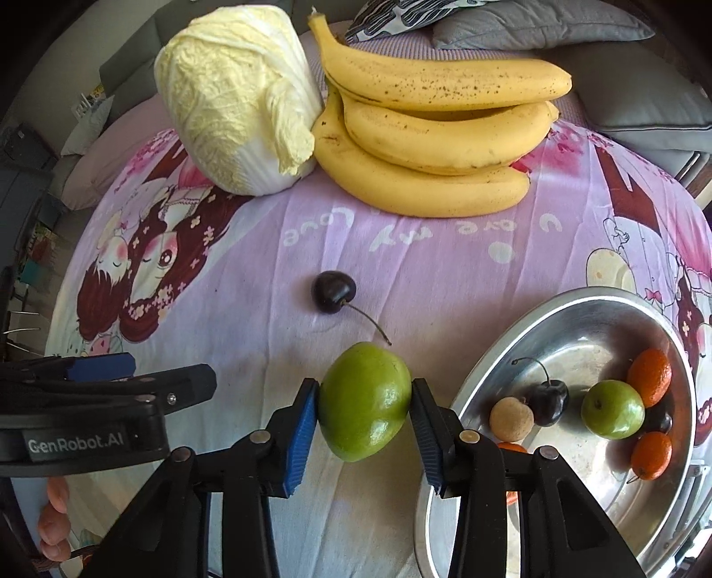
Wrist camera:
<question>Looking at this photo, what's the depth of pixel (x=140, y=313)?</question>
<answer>0.213 m</answer>
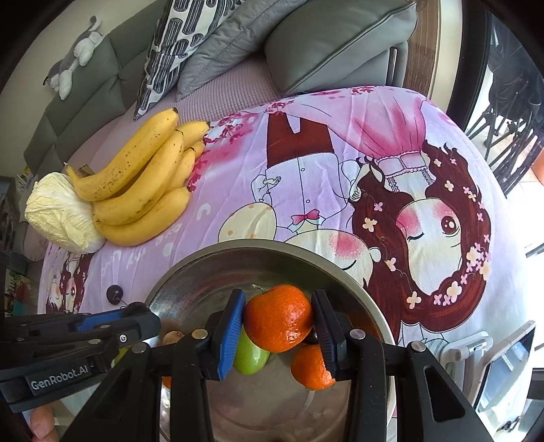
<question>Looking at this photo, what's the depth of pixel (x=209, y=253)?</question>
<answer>0.171 m</answer>
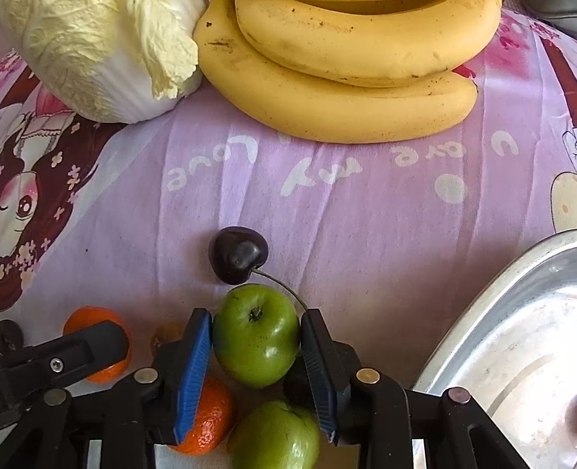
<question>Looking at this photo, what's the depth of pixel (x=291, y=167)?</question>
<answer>0.165 m</answer>
